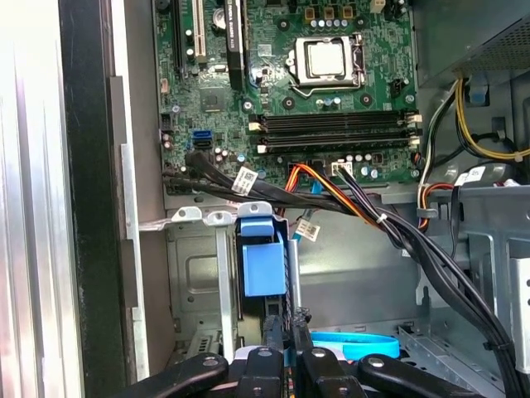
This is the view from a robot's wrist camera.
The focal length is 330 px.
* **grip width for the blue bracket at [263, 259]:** 2.2 centimetres.
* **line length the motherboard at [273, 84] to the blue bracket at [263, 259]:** 19.8 centimetres.
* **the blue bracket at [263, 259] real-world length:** 4.0 centimetres.
